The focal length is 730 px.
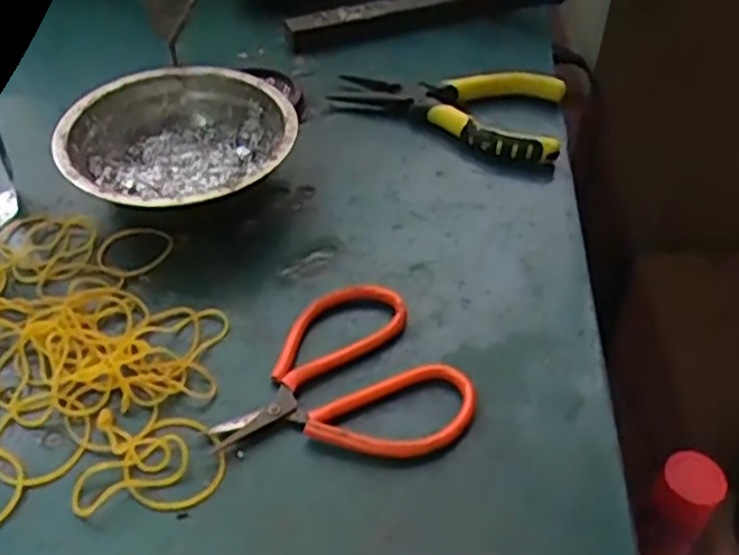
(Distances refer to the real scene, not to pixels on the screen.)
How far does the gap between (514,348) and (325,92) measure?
0.766ft

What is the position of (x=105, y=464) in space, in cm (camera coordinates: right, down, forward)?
(-10.7, 7.6, 29.7)

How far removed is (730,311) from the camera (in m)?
0.915

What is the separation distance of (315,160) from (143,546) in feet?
0.794

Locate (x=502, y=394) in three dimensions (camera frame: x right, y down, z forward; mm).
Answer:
(60, 53, 331)

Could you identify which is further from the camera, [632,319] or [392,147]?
[632,319]

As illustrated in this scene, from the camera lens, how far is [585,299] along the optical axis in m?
0.368

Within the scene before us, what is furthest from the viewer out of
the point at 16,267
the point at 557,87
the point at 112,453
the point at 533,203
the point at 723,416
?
the point at 723,416

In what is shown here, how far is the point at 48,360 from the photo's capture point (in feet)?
1.079

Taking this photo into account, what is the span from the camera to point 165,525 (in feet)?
0.933

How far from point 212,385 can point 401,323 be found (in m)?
0.092

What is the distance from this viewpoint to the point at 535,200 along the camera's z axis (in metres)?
0.418

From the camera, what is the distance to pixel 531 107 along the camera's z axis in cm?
46.7

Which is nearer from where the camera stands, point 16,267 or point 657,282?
point 16,267

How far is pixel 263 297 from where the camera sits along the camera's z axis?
36.9cm

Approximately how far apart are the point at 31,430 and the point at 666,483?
0.623 m

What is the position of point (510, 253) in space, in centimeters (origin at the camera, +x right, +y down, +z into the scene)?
(7.6, -1.3, 39.4)

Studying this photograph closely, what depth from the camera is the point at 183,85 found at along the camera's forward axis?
438 mm

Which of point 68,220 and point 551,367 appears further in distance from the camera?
point 68,220

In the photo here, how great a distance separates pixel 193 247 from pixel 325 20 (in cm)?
23.0

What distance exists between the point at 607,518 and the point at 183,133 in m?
0.310

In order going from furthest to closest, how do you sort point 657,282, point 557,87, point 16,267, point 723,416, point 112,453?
point 723,416 → point 657,282 → point 557,87 → point 16,267 → point 112,453

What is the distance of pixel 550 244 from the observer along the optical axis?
398mm
